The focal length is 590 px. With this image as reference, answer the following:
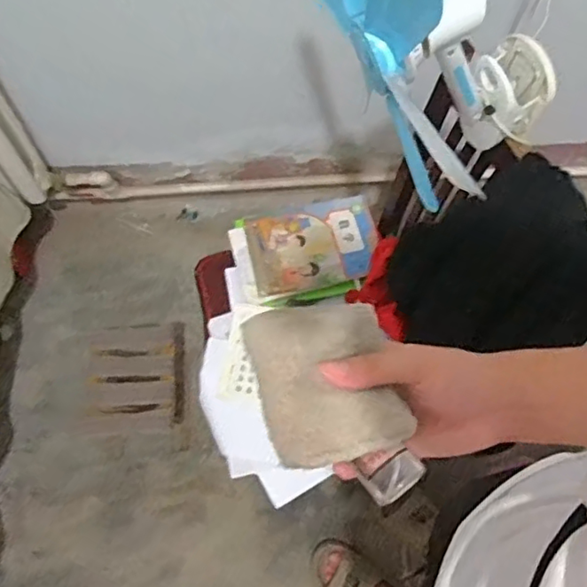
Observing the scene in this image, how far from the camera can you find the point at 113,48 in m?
1.22

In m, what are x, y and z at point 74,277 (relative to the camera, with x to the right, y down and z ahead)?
(-0.581, -0.043, 1.560)

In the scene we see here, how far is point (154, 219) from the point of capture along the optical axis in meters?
1.65

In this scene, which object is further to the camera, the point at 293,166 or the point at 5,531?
the point at 293,166

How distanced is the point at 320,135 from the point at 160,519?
1.00 meters

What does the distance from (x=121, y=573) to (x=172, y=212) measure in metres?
0.91

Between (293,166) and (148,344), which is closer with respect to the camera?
(148,344)

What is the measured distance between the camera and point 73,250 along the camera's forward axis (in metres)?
1.57

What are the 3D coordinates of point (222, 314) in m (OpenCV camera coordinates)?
(-0.137, 0.040, 1.132)

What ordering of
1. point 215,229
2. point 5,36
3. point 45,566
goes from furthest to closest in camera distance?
point 215,229 > point 45,566 > point 5,36

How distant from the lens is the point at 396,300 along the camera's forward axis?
1.04 metres

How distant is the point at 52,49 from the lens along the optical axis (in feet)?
3.89

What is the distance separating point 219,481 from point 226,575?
0.680ft

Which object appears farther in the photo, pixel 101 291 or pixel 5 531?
pixel 101 291

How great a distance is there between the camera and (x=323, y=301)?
1.13 metres

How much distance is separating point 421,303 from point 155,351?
615mm

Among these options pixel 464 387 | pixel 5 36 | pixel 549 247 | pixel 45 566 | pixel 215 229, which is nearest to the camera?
pixel 464 387

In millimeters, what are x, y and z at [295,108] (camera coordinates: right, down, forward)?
(5, -442, 1411)

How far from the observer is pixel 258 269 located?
1133mm

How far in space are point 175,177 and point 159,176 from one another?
0.133 feet

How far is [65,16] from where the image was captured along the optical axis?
1132 millimetres

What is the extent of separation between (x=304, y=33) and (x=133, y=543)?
1.19 m

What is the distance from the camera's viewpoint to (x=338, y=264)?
1.15 meters
